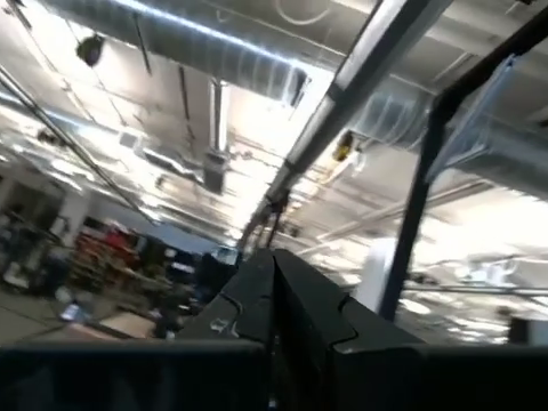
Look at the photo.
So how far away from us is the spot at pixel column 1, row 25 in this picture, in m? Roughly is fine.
3.31 m
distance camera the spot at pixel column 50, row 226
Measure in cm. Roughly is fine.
505 cm
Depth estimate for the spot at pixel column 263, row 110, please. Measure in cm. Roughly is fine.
324 cm
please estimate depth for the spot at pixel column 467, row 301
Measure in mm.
4168 mm
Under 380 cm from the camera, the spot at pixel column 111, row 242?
no
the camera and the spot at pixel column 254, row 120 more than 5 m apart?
no
